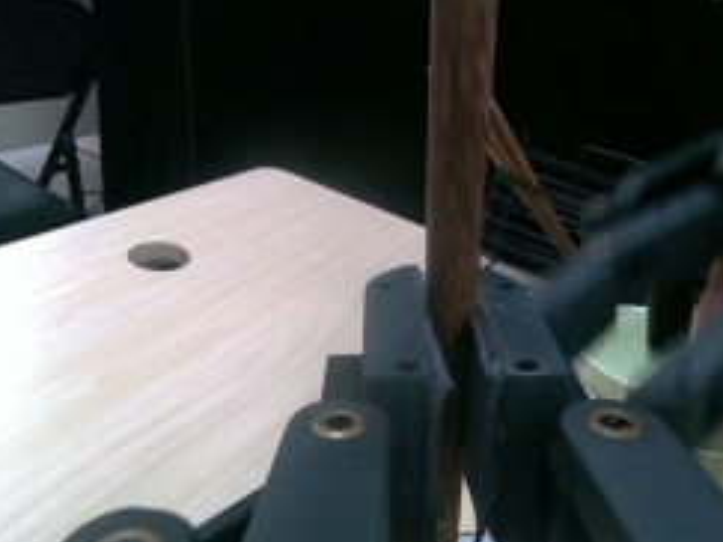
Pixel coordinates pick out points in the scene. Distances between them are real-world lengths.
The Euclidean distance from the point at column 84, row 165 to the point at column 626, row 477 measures 1.9 m.
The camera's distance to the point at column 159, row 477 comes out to 0.3 m.
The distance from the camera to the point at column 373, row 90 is 1.3 m.
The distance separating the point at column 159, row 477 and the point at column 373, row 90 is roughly 1.1 m.
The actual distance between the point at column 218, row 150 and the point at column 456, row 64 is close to 1.6 m.
